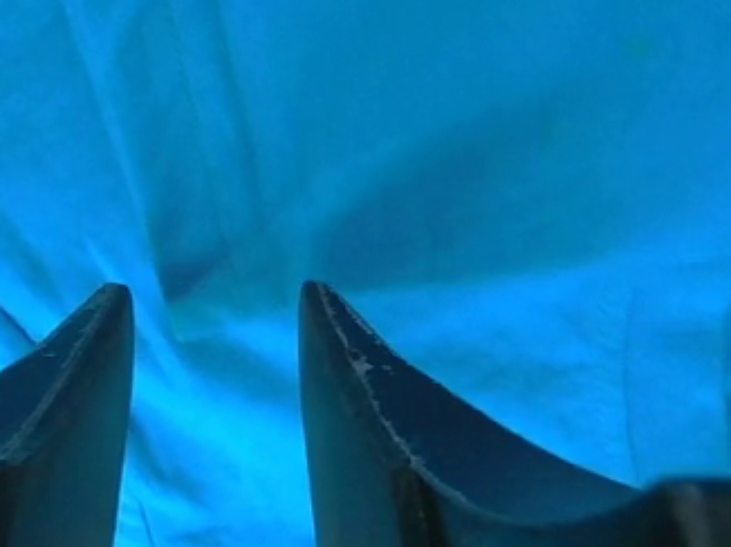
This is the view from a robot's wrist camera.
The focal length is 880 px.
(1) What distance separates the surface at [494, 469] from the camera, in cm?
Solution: 8.0
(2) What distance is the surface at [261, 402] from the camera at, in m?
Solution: 0.180
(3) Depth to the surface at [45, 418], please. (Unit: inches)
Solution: 3.4
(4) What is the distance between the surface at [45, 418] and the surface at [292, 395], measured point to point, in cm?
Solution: 9.4
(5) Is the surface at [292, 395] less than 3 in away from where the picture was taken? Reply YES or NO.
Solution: NO.
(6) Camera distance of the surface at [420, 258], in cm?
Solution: 15.7
